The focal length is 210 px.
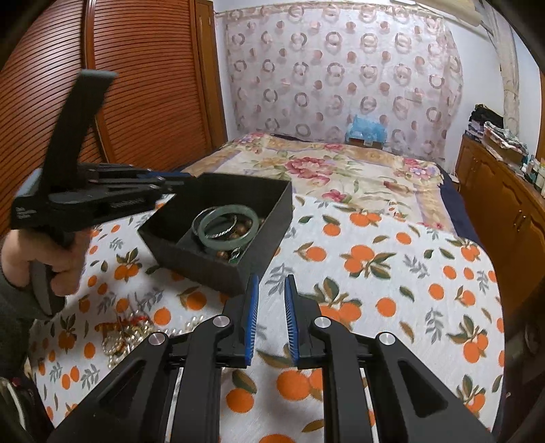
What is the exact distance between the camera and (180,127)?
1.035 meters

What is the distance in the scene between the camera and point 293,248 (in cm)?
23.3

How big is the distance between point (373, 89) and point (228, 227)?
76.78 inches

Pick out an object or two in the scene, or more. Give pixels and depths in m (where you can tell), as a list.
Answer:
- black box (204,266): 0.169 m
- silver bangle (201,216)
- pale green bangle (223,243)

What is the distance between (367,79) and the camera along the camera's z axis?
1.366 metres

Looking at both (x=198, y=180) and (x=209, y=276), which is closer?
(x=209, y=276)

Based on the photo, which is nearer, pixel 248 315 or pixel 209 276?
pixel 248 315

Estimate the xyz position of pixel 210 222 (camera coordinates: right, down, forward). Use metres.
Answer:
(-0.080, -0.010, 0.269)

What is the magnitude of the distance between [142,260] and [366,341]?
0.870 feet

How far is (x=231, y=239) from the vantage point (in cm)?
23.2

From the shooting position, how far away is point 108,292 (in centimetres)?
19.7

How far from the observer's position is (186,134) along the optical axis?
1094 millimetres

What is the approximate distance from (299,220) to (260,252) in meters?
0.099

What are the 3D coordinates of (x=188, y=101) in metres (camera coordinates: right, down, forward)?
(-0.496, -0.768, 1.010)

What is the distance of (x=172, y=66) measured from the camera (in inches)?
31.41

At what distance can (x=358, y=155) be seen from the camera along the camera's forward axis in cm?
113.0

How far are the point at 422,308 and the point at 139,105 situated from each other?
1.183 meters

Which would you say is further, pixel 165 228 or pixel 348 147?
pixel 348 147
